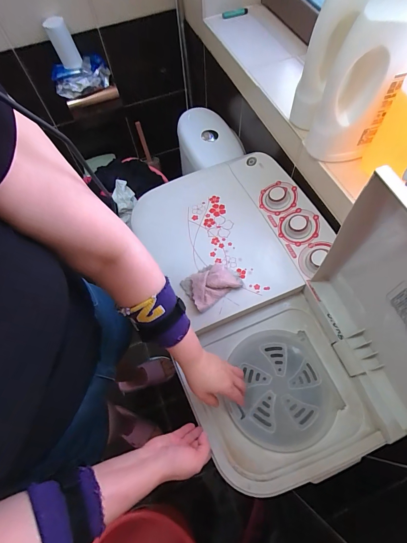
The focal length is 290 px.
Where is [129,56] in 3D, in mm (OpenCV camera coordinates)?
(-334, -970, 1319)

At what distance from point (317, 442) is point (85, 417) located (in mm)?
412

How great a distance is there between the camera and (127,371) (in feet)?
3.960

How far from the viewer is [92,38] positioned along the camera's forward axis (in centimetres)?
116.4

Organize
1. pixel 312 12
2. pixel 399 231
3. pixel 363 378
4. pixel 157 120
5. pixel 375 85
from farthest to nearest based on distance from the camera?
pixel 157 120 → pixel 312 12 → pixel 399 231 → pixel 363 378 → pixel 375 85

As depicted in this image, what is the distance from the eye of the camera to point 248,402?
57.5 centimetres

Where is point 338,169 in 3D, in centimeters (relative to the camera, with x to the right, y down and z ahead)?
(28.2, -21.4, 61.3)

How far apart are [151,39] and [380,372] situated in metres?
1.479

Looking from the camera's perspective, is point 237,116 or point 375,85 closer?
point 375,85

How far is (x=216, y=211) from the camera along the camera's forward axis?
73.1cm

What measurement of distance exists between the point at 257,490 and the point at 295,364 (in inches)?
9.09

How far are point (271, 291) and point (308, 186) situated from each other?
0.895 ft

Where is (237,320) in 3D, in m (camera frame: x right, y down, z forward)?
(0.076, 0.107, 0.643)

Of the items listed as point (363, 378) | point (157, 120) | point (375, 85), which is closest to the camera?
point (375, 85)

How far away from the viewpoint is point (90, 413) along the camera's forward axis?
0.468m

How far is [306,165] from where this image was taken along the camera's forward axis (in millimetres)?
670

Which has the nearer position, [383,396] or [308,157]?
[383,396]

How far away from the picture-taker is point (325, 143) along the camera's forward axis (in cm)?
57.4

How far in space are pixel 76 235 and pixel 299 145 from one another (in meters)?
0.554

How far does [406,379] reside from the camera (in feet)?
1.627

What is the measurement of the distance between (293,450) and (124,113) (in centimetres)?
144.1

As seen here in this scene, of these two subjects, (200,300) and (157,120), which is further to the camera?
(157,120)

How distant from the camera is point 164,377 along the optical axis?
1.317 meters
